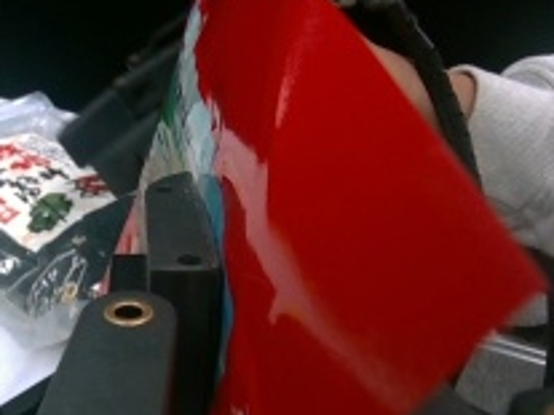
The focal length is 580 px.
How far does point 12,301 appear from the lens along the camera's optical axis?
0.952 feet

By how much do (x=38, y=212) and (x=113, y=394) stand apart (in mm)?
306

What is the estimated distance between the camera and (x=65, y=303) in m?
0.29

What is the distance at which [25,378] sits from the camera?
270 mm

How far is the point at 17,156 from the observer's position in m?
0.39

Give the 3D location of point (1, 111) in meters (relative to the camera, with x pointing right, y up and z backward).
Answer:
(-0.238, 0.085, -0.475)

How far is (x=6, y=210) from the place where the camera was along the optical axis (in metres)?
0.34

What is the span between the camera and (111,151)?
0.25m

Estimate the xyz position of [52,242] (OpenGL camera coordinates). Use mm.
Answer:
(-129, -19, -317)

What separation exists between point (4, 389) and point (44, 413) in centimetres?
24.4

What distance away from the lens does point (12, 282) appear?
0.30 metres

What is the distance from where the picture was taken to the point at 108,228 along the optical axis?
1.091ft

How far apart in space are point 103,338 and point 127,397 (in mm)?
12

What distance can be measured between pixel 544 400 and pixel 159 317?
4.5cm

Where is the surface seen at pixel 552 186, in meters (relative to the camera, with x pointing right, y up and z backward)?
(0.142, 0.010, -0.341)

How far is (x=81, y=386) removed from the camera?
0.06m
